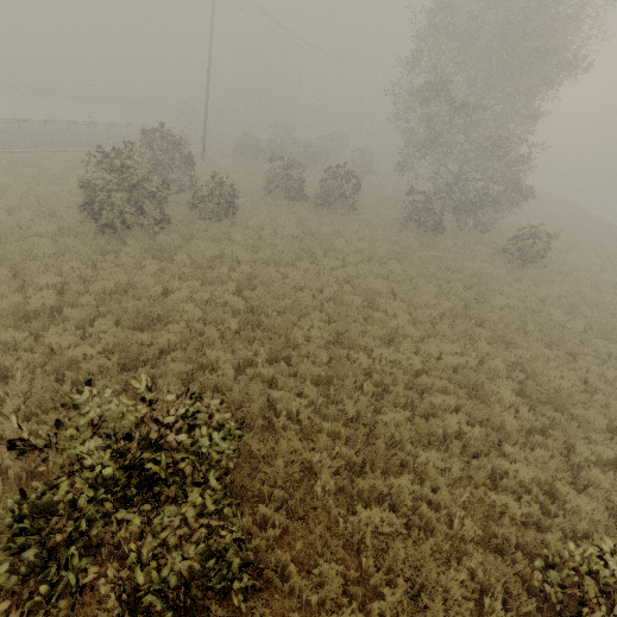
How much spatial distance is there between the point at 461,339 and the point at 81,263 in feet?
40.6

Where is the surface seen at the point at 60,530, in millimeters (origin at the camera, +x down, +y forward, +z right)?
(2170, 3829, -2431)

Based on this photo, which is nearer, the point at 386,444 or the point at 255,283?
the point at 386,444

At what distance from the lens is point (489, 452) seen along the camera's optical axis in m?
7.91

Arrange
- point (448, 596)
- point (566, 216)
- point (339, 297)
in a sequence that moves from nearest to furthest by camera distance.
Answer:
1. point (448, 596)
2. point (339, 297)
3. point (566, 216)

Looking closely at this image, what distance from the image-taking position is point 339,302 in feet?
42.0

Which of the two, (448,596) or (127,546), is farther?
(448,596)

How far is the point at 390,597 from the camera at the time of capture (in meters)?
5.04

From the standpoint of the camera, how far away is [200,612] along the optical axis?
16.5 feet

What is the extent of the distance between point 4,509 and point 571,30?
90.2 feet

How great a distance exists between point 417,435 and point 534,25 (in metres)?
21.4

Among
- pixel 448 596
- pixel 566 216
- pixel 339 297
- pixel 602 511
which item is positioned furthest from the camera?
pixel 566 216

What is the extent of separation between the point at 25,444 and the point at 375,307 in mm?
10593

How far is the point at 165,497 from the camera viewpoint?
423cm

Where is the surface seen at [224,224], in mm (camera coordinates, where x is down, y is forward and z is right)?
(-3887, 17367, -3860)

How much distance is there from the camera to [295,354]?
992 centimetres

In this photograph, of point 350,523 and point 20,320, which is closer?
point 350,523

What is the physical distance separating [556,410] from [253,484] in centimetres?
790

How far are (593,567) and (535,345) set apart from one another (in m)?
8.69

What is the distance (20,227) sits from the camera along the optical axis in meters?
13.9

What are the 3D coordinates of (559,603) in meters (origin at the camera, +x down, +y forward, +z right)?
(4.22, 5.54, 3.60)
